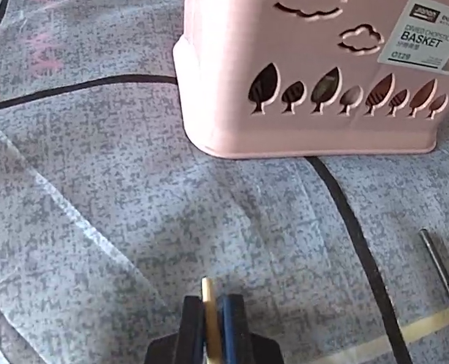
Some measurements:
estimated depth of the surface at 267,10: 4.5 inches
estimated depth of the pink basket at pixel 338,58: 5.4 inches
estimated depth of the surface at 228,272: 5.2 inches
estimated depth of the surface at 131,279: 4.9 inches
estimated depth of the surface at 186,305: 4.4 inches
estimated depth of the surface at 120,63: 7.5 inches
